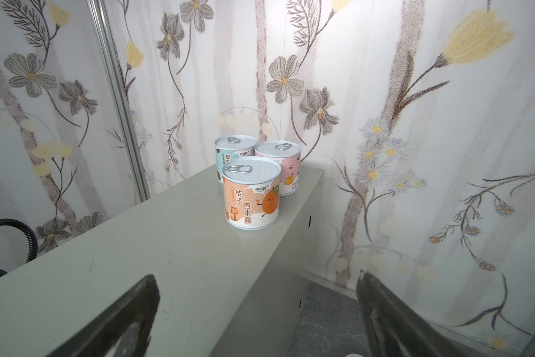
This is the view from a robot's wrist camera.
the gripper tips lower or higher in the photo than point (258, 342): Higher.
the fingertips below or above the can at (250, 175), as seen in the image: Below.
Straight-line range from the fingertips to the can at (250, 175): 15 centimeters.
